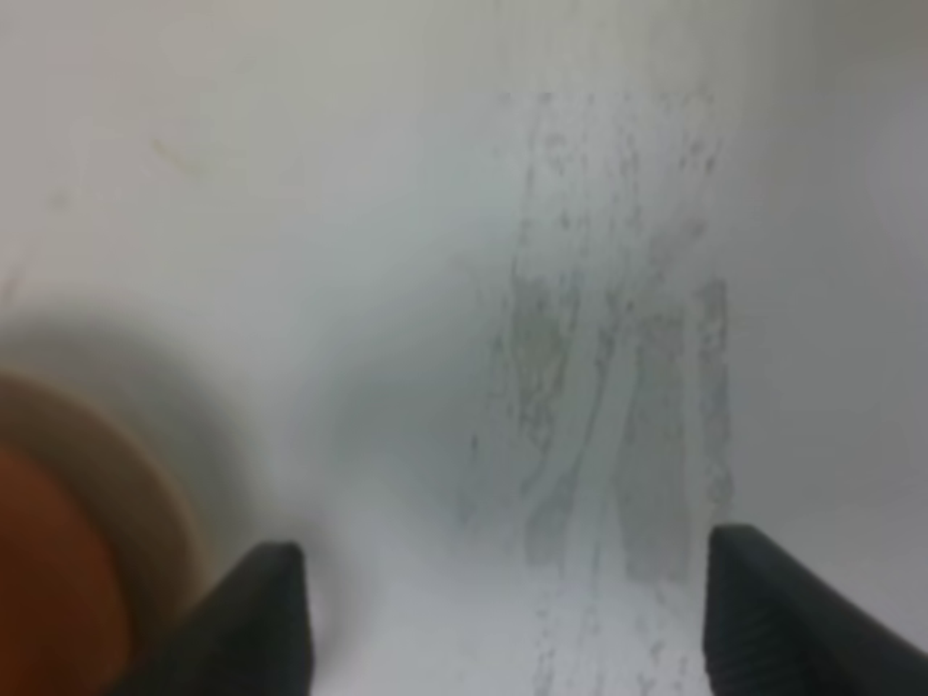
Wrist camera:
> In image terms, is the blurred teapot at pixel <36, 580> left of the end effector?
yes
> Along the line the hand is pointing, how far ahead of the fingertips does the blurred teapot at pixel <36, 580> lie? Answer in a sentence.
The remaining forward travel before the fingers are even with the blurred teapot at pixel <36, 580> is 3 centimeters.
